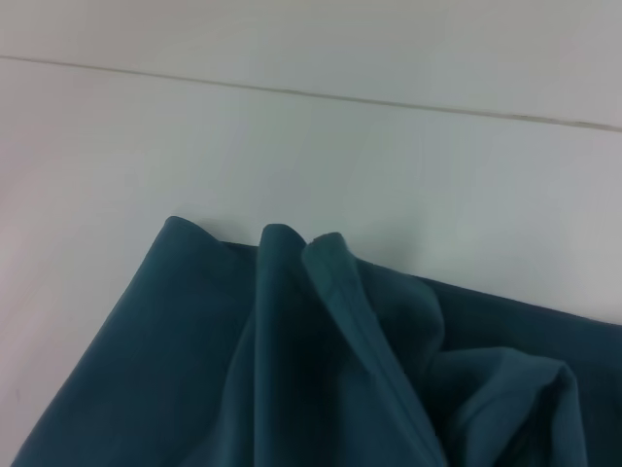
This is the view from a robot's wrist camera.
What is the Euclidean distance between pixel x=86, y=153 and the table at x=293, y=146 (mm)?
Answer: 152 mm
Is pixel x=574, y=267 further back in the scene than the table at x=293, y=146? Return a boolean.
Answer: False
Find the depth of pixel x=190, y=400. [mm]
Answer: 246 mm
